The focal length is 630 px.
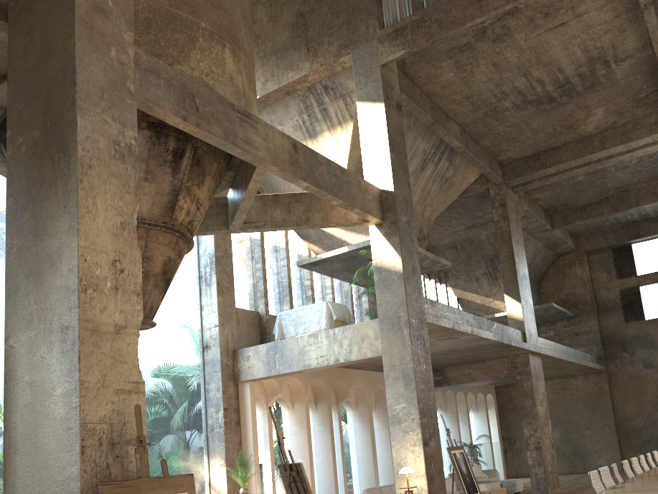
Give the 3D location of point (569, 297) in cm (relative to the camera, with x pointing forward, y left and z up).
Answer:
(2552, -983, -205)

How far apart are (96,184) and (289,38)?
31.5 feet

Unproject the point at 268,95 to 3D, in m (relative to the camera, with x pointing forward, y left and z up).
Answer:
(14.34, 1.32, 3.24)

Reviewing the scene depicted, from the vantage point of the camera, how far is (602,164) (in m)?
17.9

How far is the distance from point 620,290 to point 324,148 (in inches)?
629

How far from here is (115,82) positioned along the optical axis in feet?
19.7

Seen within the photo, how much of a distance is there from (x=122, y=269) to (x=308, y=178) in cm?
489

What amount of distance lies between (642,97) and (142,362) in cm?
4687

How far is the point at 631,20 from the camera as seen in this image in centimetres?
1290

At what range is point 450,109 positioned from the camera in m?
15.5

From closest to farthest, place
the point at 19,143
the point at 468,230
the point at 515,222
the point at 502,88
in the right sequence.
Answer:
the point at 19,143, the point at 502,88, the point at 515,222, the point at 468,230

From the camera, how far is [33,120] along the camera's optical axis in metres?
5.93

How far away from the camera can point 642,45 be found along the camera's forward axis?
45.0 feet

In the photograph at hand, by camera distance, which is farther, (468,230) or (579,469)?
(579,469)

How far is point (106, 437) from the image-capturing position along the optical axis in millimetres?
4852

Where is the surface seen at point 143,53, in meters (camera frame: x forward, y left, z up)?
(7.70, 2.13, 2.20)

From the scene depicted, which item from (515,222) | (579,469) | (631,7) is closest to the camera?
(631,7)

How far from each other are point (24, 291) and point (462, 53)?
1052 centimetres

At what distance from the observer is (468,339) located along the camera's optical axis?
1391cm

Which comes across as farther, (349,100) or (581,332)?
(581,332)

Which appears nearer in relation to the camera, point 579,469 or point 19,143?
point 19,143

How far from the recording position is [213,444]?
13017mm

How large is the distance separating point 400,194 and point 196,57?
15.5 ft
